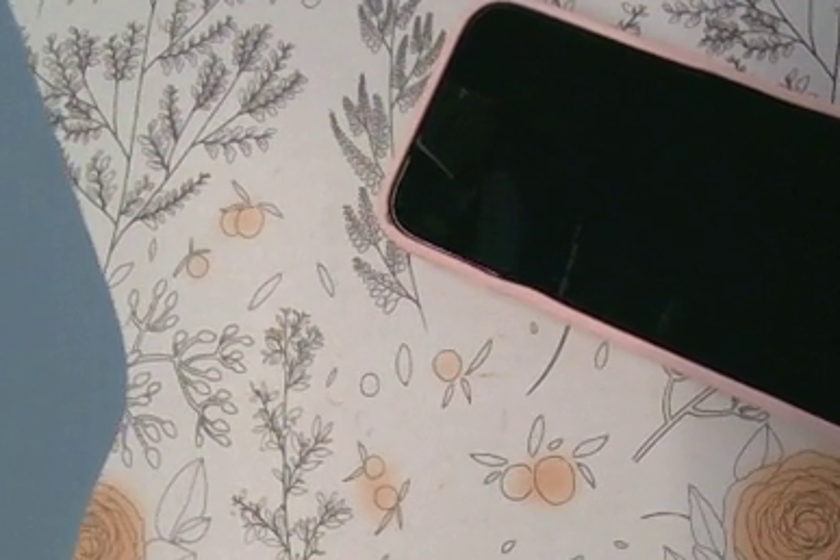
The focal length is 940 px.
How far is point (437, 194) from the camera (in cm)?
24.9
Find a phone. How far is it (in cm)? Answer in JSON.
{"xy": [747, 231], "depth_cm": 23.2}
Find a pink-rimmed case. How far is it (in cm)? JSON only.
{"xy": [676, 57], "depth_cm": 25.1}
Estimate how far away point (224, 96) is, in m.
0.278
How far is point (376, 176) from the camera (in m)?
0.266
